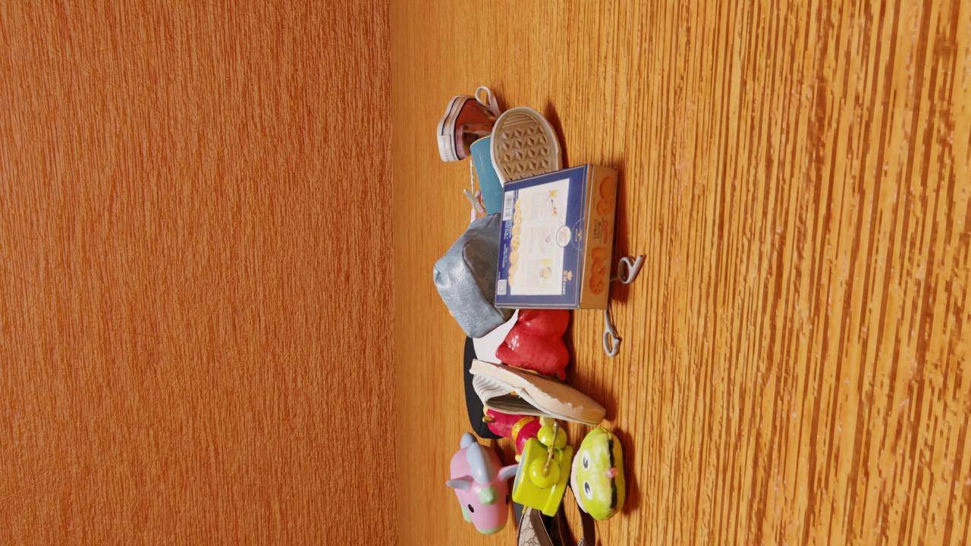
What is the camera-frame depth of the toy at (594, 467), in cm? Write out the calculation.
Edge pixels: (599, 426), (599, 520)
Actual size parallel to the image plane ≈ 9.8 cm
Apparent size = 520 − 426 = 94 px
Focal length ≈ 700 px
Depth = focal length × actual size / apparent size = 700 × 9.8 / 94 = 73.0 cm
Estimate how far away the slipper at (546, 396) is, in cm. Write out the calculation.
Edge pixels: (473, 381), (605, 414)
Actual size parallel to the image plane ≈ 16.3 cm
Apparent size = √((605 − 473)² + (414 − 381)²) = 136 px
Depth = focal length × actual size / apparent size = 700 × 16.3 / 136 = 83.9 cm
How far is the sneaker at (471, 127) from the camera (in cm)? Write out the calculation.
Edge pixels: (484, 86), (444, 161)
Actual size parallel to the image plane ≈ 13.7 cm
Apparent size = √((484 − 444)² + (161 − 86)²) = 85 px
Depth = focal length × actual size / apparent size = 700 × 13.7 / 85 = 112.8 cm
